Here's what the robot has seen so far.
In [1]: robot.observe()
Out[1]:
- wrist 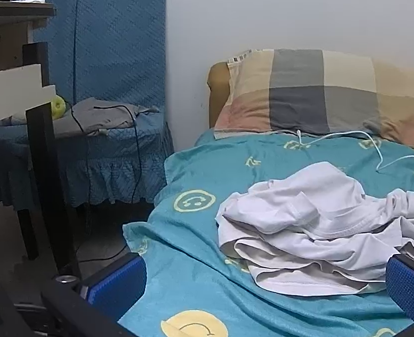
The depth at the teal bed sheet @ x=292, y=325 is 35.3 cm.
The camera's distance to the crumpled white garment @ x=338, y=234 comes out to 43.2 cm.
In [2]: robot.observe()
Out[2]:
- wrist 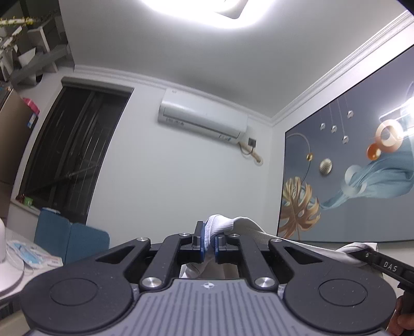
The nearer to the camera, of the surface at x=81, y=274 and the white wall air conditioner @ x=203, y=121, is the surface at x=81, y=274.
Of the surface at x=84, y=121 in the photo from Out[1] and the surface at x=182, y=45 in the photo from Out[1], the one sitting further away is the surface at x=182, y=45 in the photo from Out[1].
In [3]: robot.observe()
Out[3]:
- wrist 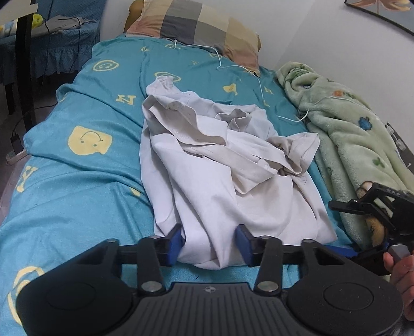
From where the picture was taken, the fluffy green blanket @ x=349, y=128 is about 45.5 cm away.
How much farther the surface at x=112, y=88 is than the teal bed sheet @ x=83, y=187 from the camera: 16.2 cm.
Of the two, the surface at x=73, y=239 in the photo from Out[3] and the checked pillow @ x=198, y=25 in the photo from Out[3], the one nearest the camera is the surface at x=73, y=239 in the photo from Out[3].
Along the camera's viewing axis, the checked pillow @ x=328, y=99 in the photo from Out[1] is 109.2 cm out.
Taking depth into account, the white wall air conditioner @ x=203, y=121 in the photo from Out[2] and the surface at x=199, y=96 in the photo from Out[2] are 25.6 cm apart.
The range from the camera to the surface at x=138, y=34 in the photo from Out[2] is 120.9 cm.
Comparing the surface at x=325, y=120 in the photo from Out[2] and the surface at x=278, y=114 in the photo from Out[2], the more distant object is the surface at x=278, y=114 in the photo from Out[2].
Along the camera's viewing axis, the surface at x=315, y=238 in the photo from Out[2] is 108.4 cm out.
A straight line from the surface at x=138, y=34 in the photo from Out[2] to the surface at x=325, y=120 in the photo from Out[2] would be 168.4 cm long.
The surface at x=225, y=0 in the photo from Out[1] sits 132.0 cm from the camera.
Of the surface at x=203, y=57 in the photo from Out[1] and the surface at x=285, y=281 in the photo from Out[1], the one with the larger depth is the surface at x=203, y=57 in the photo from Out[1].
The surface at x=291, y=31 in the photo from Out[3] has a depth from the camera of 114.7 cm.
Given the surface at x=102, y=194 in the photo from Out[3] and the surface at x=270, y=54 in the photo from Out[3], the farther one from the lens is the surface at x=270, y=54 in the photo from Out[3].
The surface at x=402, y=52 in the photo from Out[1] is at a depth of 125.6 cm.
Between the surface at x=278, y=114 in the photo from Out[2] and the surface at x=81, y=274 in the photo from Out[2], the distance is 219.0 cm.
